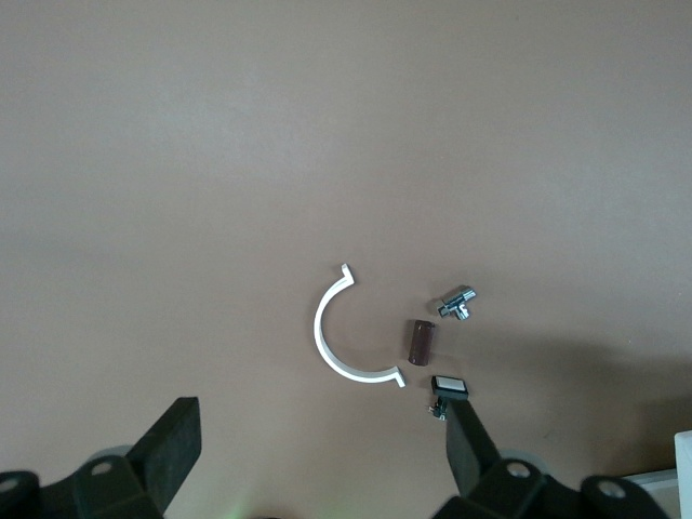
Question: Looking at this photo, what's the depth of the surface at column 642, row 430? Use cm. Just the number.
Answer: 64.7

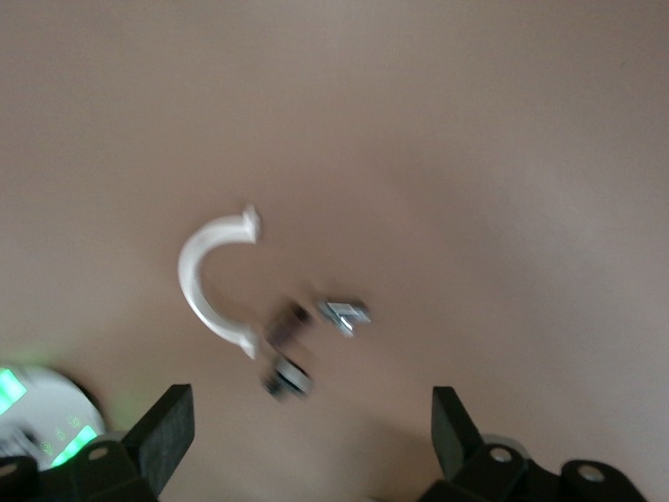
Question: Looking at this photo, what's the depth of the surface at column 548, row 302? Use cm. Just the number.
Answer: 50.0

